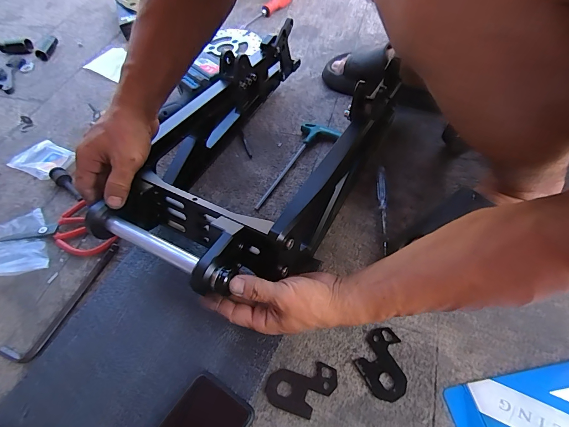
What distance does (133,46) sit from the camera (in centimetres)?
35.0

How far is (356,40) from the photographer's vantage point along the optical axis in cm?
76.8

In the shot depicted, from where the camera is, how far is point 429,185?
516 mm

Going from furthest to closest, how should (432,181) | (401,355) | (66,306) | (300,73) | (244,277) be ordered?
(300,73) > (432,181) > (66,306) > (401,355) > (244,277)

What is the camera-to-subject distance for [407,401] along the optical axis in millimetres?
333

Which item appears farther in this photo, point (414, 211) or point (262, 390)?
point (414, 211)

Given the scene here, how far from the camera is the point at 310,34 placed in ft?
2.601

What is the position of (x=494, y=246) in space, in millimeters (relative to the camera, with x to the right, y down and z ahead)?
(170, 27, 263)

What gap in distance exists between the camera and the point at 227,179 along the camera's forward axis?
547mm

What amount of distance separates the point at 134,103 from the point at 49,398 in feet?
1.090

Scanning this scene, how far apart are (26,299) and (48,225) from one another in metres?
0.117

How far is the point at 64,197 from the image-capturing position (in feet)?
1.816

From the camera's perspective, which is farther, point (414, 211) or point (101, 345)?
point (414, 211)

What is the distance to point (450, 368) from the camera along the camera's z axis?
1.141 ft

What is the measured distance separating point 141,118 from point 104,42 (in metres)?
0.648

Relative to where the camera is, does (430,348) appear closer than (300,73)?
Yes

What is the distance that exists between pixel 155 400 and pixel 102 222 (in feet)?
0.669

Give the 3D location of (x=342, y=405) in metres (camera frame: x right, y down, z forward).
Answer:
(0.062, 0.203, 0.338)

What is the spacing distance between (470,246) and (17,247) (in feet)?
1.883

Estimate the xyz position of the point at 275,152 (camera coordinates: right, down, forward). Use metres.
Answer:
(-0.013, -0.101, 0.572)

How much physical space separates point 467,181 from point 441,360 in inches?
10.74

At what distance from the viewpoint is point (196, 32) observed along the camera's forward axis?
0.365 meters

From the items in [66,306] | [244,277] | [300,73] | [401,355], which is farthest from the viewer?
[300,73]
